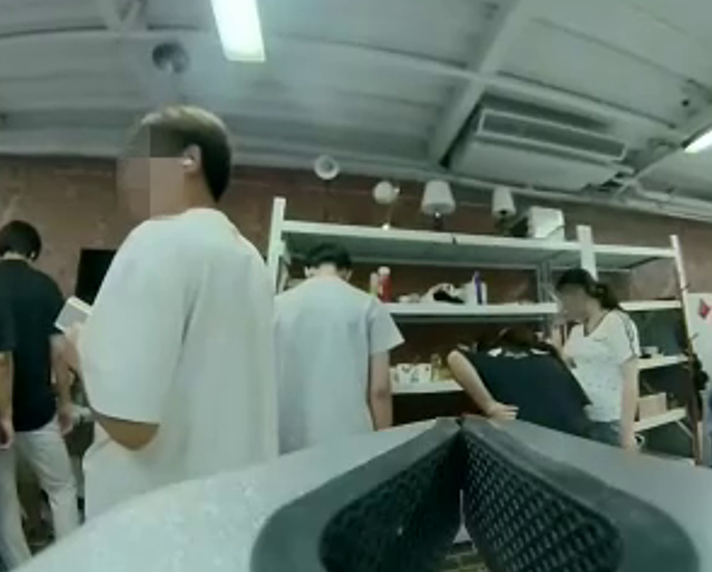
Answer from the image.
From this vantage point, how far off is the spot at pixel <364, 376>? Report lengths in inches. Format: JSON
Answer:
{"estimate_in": 45.4}
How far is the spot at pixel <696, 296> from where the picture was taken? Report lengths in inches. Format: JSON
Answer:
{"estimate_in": 81.6}
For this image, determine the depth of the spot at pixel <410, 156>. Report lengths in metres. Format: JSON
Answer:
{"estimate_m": 2.778}
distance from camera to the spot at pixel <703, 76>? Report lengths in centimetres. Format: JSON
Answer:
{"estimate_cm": 141.0}
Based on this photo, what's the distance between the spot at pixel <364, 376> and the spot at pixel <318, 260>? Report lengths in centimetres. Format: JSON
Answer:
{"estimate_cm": 48.4}
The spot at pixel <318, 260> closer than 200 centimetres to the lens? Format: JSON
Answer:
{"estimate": true}
